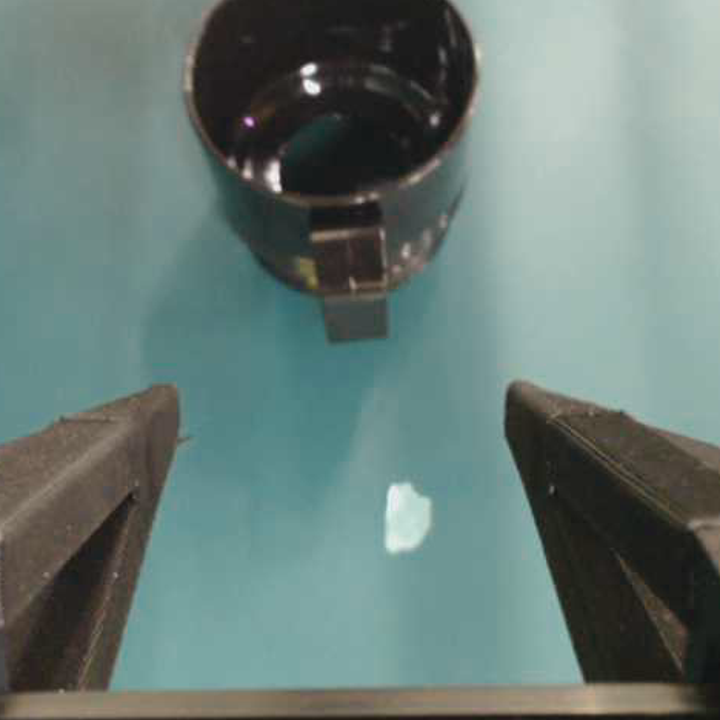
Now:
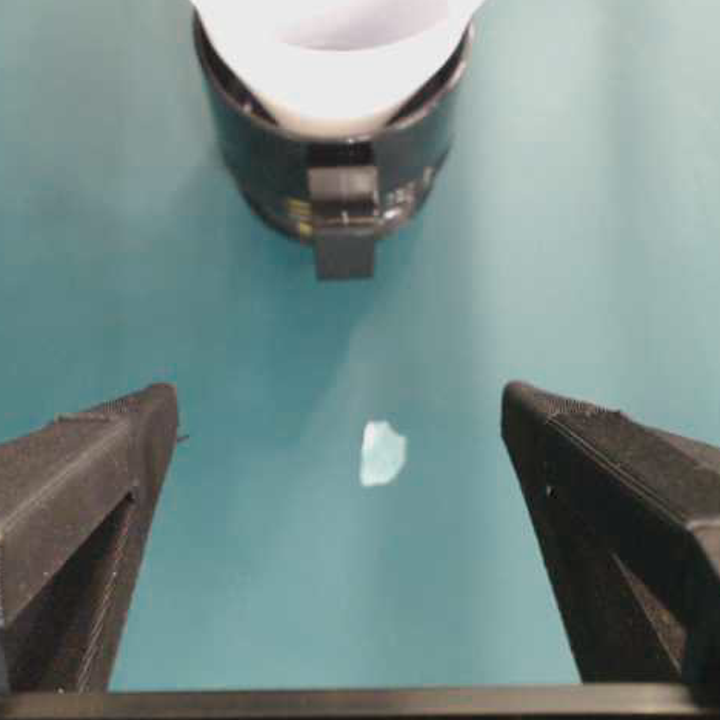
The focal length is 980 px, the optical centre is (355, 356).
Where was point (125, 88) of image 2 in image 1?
[123, 141]
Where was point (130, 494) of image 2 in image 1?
on the gripper
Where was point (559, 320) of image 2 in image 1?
[586, 365]
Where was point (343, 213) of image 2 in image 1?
[350, 278]
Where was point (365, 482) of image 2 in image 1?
[390, 546]
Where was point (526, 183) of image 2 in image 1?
[545, 220]
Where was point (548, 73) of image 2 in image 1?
[563, 100]
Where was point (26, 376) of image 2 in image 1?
hidden
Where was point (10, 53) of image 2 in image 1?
[4, 110]
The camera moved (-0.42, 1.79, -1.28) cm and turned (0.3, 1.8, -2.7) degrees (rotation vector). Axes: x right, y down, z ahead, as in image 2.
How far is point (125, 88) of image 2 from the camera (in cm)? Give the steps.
In image 1: (123, 141)
Lens distortion: small
Without the rotation = (123, 141) rotated by (-0.3, -1.8, 2.7) degrees = (101, 133)
Parallax in y = 133 − 88 = 45 px
Pixels from centre = 133 − 356 = -223 px
Depth = (focal length × move down − pixels from centre × move ahead) / parallax = (980 × 1.79 − (-223) × (-1.28)) / 45 = (1754.2 − 285.44) / 45 = 1468.76 / 45 = 32.6 cm
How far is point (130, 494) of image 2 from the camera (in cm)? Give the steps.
In image 1: it moves with the camera, so can't triangulate
Estimated depth ≈ 14.2 cm
